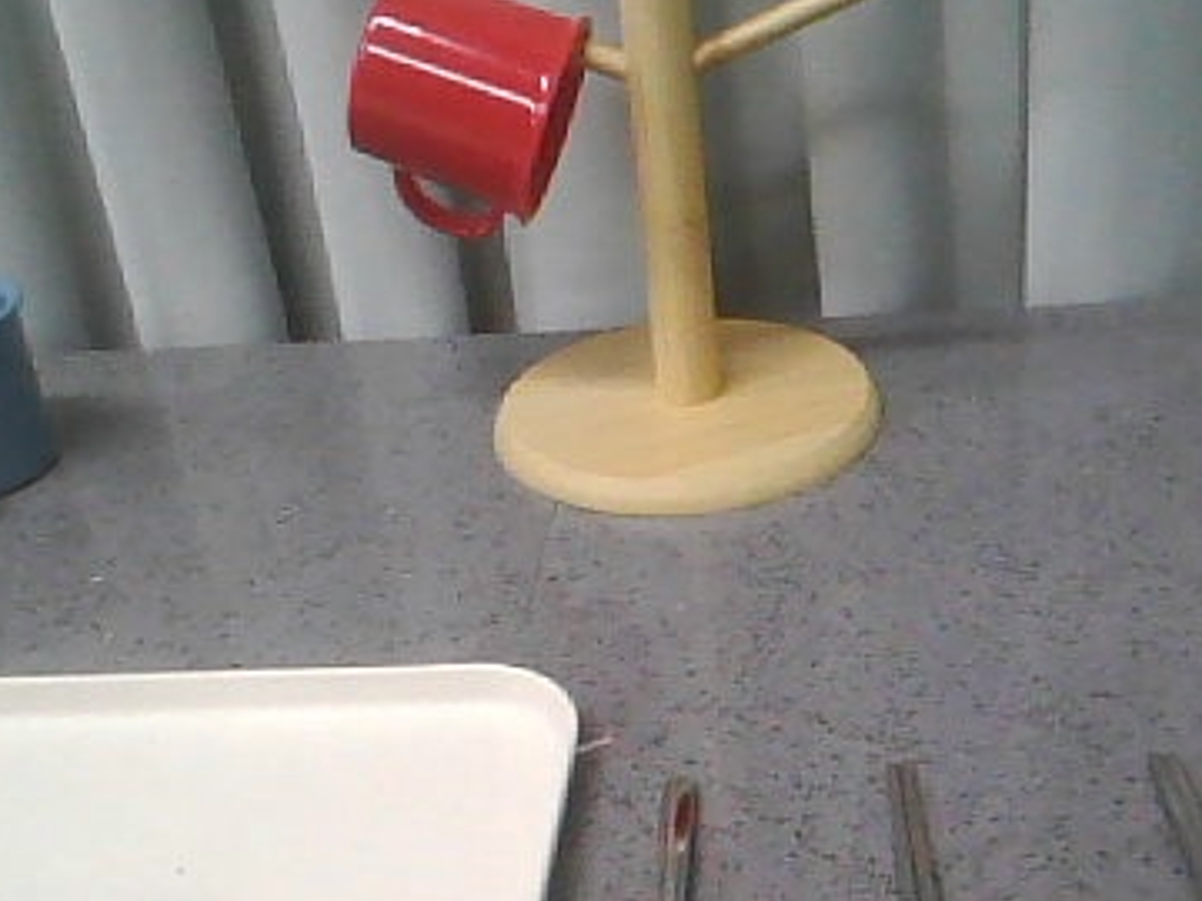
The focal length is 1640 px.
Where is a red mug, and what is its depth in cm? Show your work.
Location: (469, 75)
Edge pixels: (353, 74), (563, 140)
Span in the image = √((563 - 353)² + (140 - 74)²) = 220 px
True span ≈ 7.3 cm
Distance = focal length · true span / span in the image = 1640 · 7.3 / 220 = 54.4 cm
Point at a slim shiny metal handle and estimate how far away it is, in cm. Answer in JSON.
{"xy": [682, 802], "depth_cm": 44.5}
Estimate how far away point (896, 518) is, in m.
0.567
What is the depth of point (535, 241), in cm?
72.7
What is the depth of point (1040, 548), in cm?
54.5
